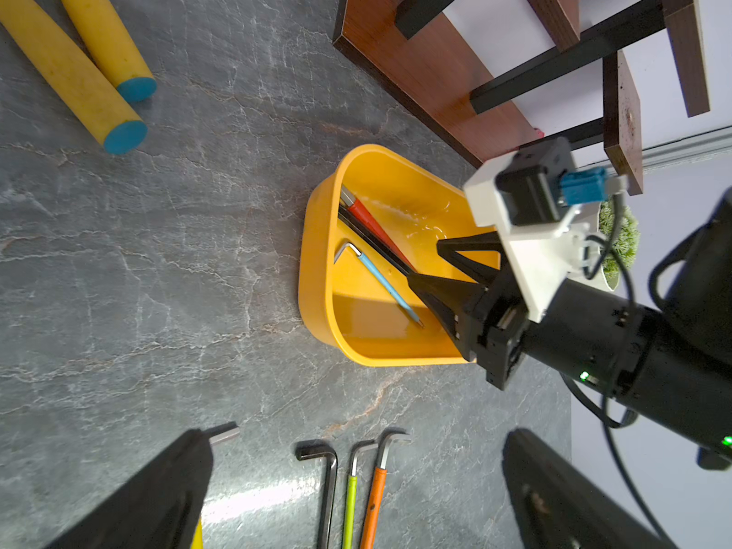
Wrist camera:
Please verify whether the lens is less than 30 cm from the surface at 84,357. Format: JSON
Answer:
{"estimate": true}
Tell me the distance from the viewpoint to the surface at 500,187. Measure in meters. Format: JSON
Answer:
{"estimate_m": 0.156}
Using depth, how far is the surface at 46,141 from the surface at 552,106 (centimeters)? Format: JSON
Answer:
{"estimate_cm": 66.4}
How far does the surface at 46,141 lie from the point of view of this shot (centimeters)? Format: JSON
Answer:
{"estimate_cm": 16.2}
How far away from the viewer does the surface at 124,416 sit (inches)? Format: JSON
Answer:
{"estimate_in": 7.1}
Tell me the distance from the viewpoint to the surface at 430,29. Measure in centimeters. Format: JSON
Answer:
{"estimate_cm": 38.5}
